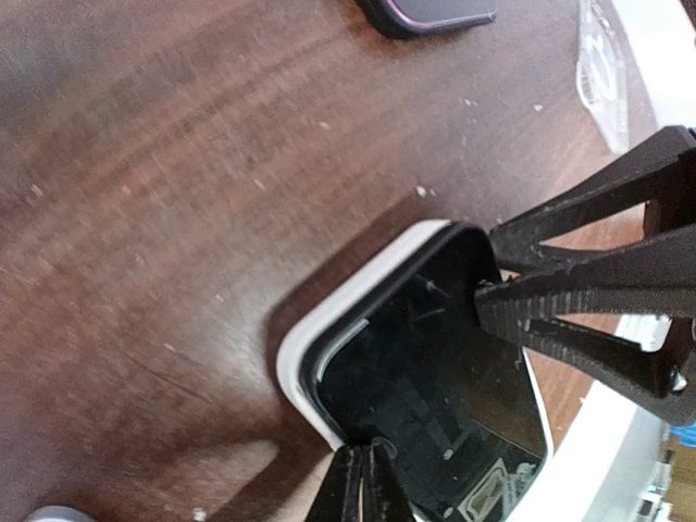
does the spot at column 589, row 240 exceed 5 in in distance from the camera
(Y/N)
Y
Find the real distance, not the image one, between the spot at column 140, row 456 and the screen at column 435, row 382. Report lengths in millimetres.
~84 mm
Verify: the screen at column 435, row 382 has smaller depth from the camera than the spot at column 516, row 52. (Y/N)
Y
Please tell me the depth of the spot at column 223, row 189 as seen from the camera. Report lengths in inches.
3.3 in, roughly.
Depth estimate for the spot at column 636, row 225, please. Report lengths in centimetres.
Its depth is about 26.0 cm.
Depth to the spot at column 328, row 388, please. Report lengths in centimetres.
About 8.5 cm.
